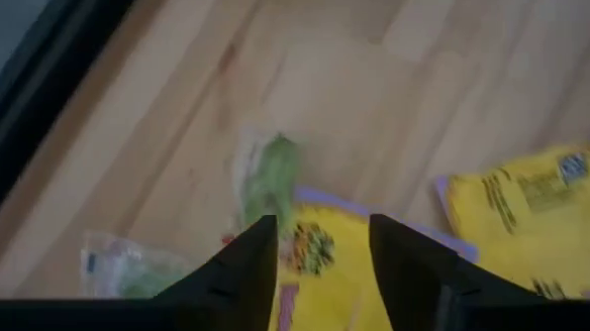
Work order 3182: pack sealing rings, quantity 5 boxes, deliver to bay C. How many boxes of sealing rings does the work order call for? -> The work order calls for 5 boxes of sealing rings.
Could you check which is nearer to the camera, point (x=60, y=120) or the yellow packet at (x=332, y=282)? -> the yellow packet at (x=332, y=282)
Estimate the camera's range to the green packet at (x=271, y=179). -> around 5.9 inches
What depth does the camera see point (x=46, y=65) at? -> around 6.2 inches
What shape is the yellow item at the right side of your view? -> It looks roughly rectangular.
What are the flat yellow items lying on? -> They are lying on the light brown tabletop.
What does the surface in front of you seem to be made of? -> Light-coloured wood.
Straight-line distance, the yellow packet at (x=332, y=282) to the green packet at (x=271, y=179)? -> around 2.1 inches
